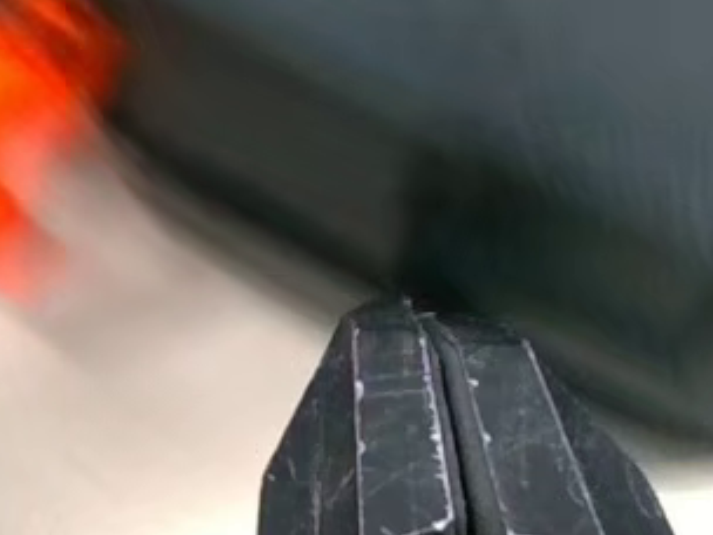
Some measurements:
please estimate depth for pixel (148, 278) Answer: about 14.1cm
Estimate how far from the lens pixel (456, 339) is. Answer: about 8.1cm
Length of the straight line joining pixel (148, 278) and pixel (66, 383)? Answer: about 2.0cm
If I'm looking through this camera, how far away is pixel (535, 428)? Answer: about 7.0cm
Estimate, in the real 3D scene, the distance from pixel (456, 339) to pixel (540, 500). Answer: about 2.0cm
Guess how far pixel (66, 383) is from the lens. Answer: about 13.5cm
